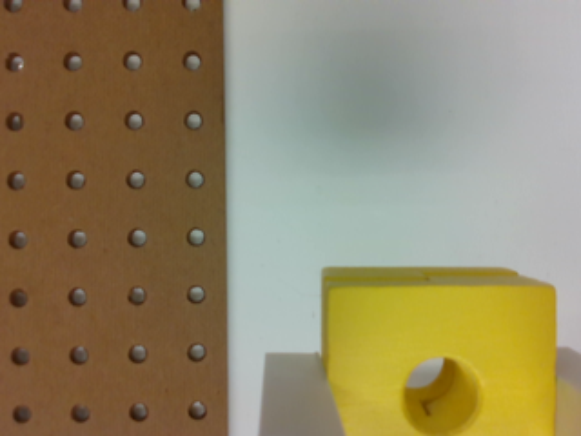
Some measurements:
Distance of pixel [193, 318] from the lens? 9.6 in
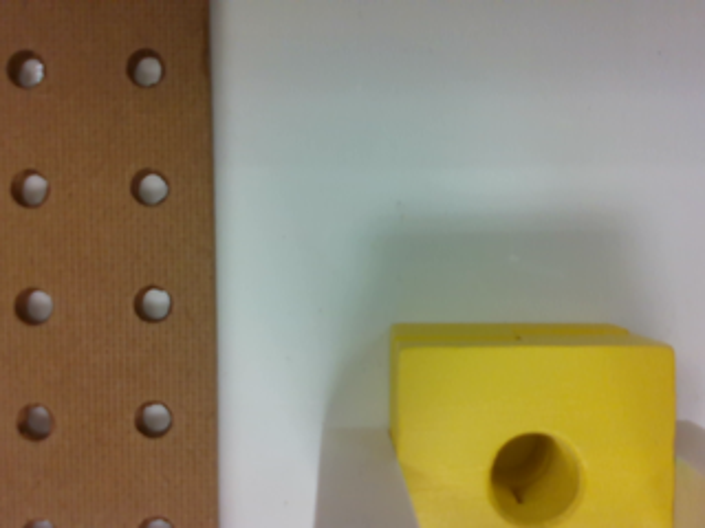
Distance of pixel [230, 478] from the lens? 6.0 in
